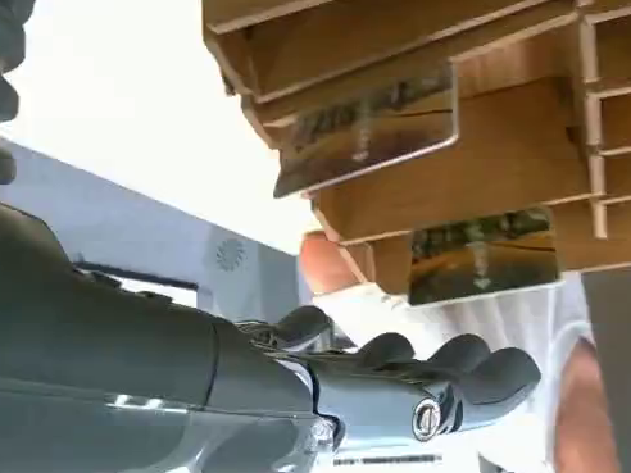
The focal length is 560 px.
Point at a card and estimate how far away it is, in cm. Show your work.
Pixel: (381, 128)
Endpoints: (280, 162), (456, 101)
Apparent size = sqrt((456 - 280)^2 + (162 - 101)^2) = 186 px
True size ≈ 5.4 cm
Depth = focal length * true size / apparent size = 560 * 5.4 / 186 = 16.3 cm
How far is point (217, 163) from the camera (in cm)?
42.9
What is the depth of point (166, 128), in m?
0.376
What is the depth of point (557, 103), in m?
0.212
